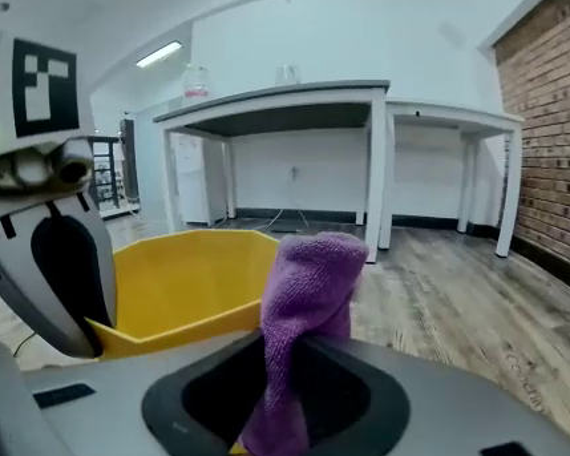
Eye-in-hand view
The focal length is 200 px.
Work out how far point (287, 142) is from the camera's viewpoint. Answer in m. Depth: 1.516 m.
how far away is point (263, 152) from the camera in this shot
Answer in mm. Close to 1589 mm.
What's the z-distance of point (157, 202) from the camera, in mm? I'd estimate 2594 mm.
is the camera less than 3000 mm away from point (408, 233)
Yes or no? yes
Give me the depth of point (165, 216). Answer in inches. About 78.6 in from the camera.
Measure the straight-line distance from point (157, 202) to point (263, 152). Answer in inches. Straight line: 77.3 in.
